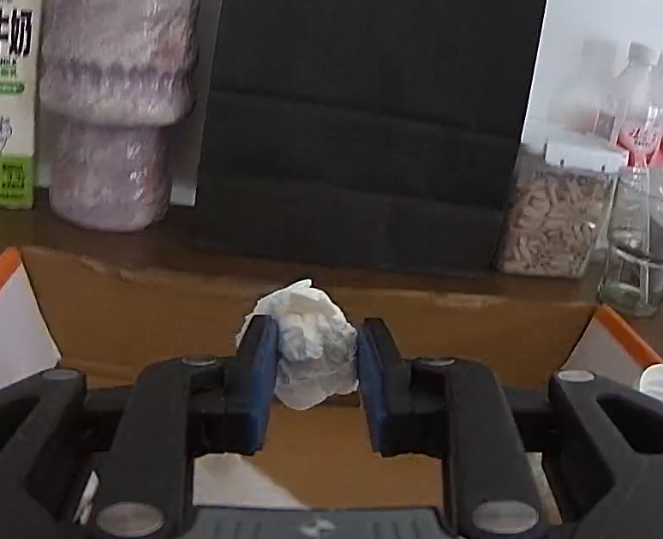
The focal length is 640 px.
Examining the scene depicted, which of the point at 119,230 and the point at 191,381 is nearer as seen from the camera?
the point at 191,381

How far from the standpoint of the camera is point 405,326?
346 millimetres

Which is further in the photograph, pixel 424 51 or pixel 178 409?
pixel 424 51

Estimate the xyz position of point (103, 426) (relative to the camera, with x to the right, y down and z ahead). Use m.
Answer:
(-0.035, 0.025, 0.093)

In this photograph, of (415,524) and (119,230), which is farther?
(119,230)

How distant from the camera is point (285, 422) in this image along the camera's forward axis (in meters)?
0.337

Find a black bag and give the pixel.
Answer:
(367,82)

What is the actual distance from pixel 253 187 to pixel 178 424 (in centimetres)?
43.7

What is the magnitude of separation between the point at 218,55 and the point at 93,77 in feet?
0.324

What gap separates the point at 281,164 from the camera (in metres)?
0.505

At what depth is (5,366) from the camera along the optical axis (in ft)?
0.886

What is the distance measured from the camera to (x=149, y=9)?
1.446 ft

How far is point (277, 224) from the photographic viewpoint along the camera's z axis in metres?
0.521

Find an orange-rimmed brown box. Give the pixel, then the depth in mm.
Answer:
(211, 312), 330 mm

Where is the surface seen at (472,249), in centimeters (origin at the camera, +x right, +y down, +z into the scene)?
(12.1, -1.5, 54.4)

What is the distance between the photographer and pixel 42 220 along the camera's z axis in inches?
20.30

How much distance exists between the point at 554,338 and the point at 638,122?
332mm

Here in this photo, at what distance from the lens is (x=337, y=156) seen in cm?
50.7

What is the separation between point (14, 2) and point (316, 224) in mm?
316
